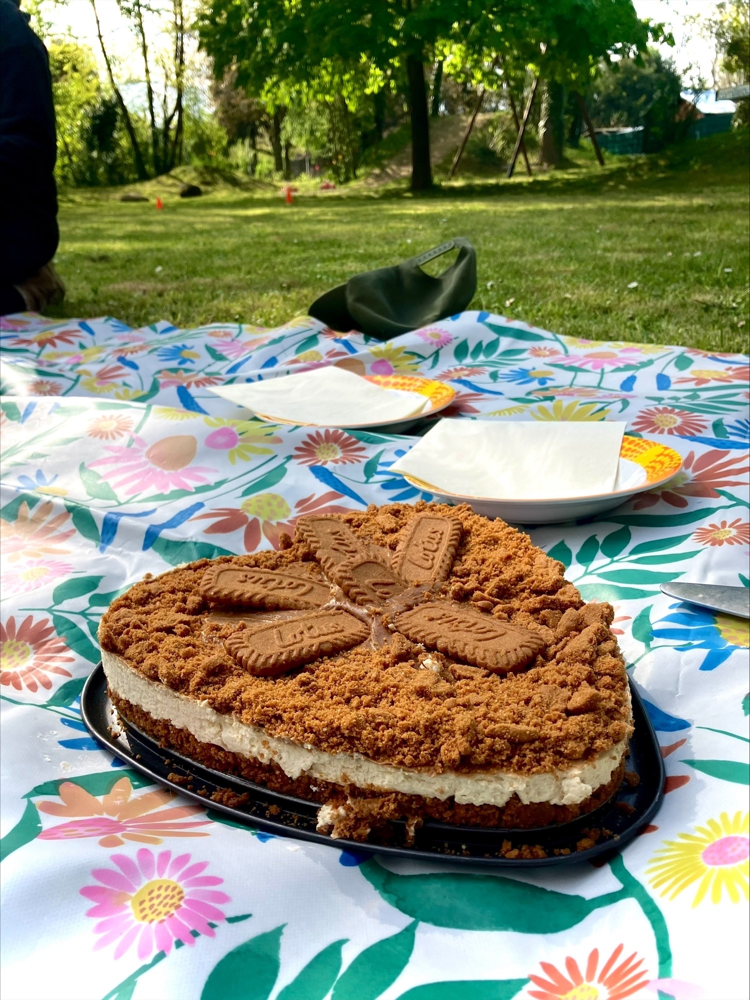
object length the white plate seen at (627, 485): 7.0 in
